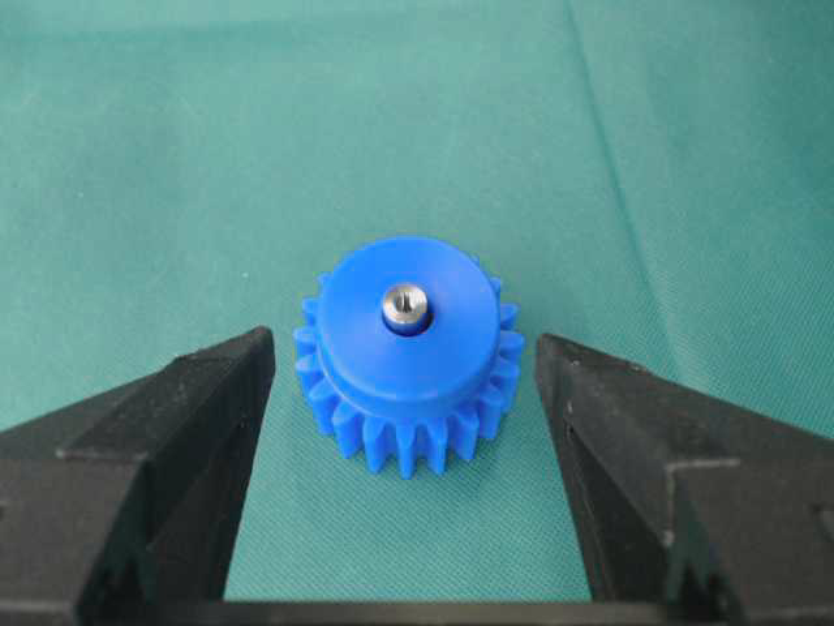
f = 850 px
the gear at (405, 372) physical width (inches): 2.5
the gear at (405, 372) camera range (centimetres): 21.7
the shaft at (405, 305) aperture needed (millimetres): 13
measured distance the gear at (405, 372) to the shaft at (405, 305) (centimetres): 1.8
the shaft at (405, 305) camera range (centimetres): 22.2
